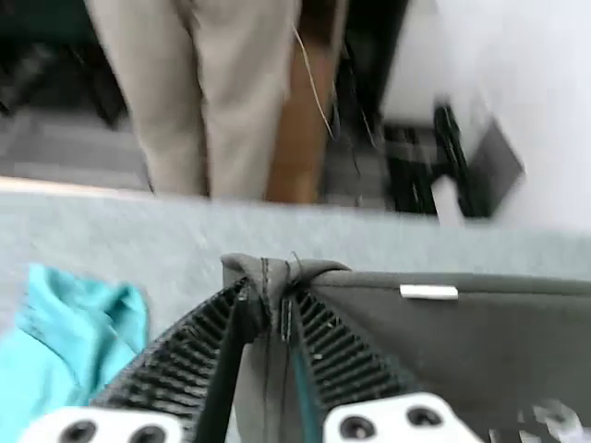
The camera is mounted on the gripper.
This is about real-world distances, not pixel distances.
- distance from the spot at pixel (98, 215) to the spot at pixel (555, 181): 38.7 inches
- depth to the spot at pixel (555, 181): 38.9 inches
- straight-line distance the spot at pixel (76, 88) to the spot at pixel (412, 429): 87.0 inches
